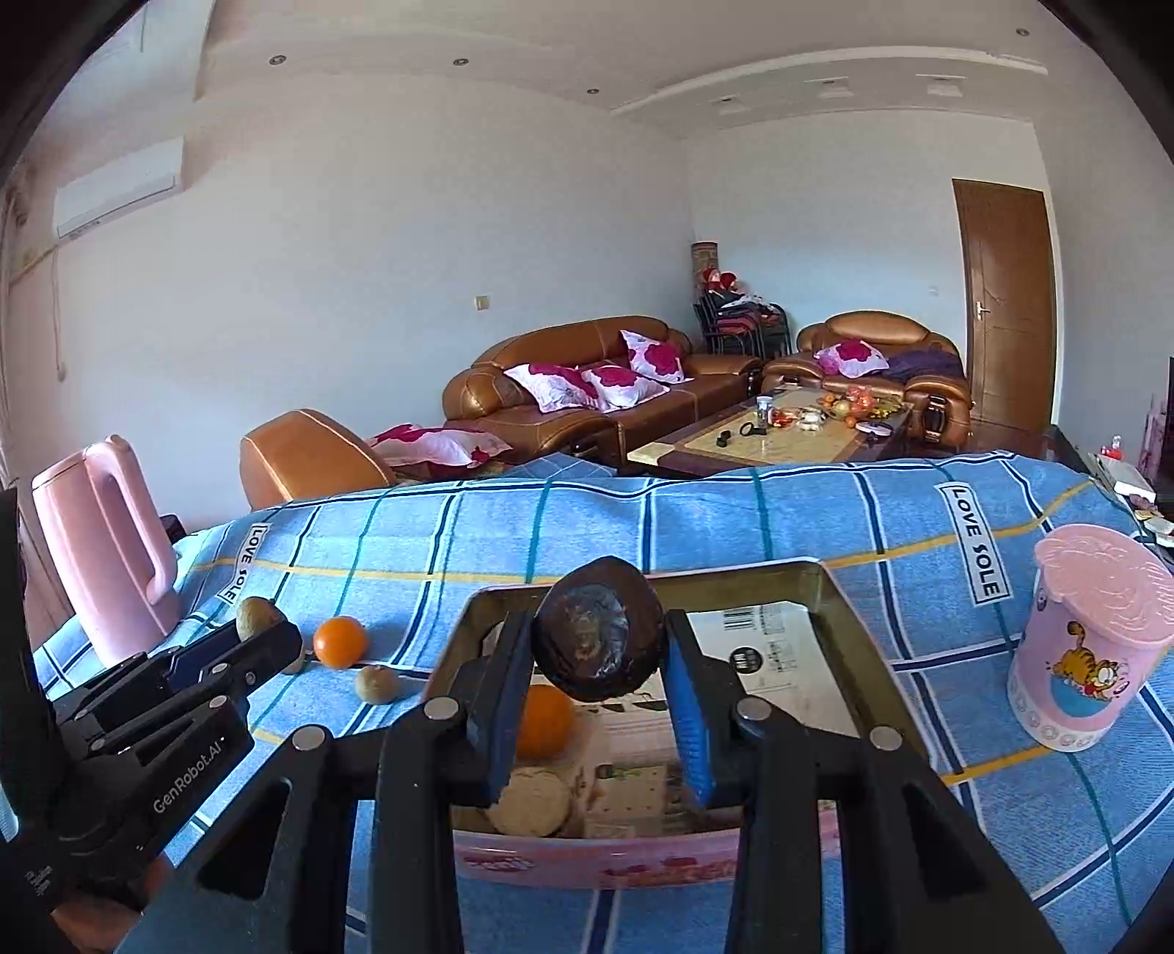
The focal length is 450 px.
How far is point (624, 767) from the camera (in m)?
0.18
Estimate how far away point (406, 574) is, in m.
0.32
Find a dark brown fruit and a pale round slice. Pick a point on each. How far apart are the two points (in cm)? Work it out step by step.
Dark brown fruit: at (601, 621), depth ≈ 10.9 cm
Pale round slice: at (532, 806), depth ≈ 13.9 cm
Offset in the image plane ≈ 8.7 cm
Depth offset = 13.9 - 10.9 = 3.0 cm
Distance = √(offset in the image plane² + depth offset²) = √(8.7² + 3.0²) = 9.2 cm
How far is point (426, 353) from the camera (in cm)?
238.6
